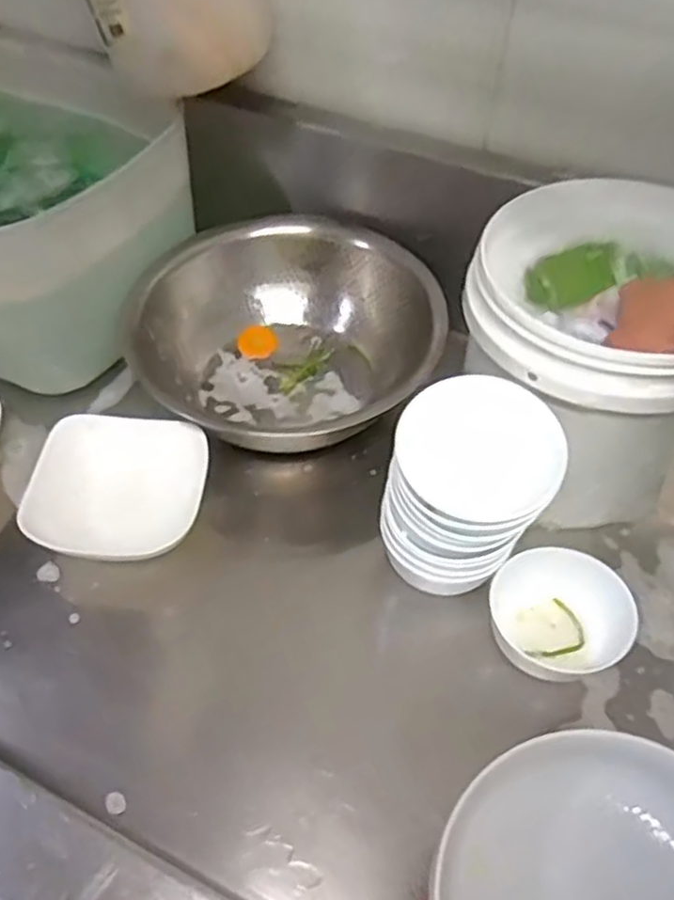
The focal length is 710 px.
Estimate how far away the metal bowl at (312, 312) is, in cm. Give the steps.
Opposite edges: (123, 334), (448, 334)
Physical size ≈ 32.7 cm
Size in pixels = 448 − 123 = 325 px
Distance = focal length × physical size ÷ size in pixels = 710 × 32.7 ÷ 325 = 71.4 cm
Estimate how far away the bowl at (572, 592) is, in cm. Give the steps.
Opposite edges: (489, 612), (639, 612)
Physical size ≈ 11.9 cm
Size in pixels = 639 − 489 = 150 px
Distance = focal length × physical size ÷ size in pixels = 710 × 11.9 ÷ 150 = 56.3 cm
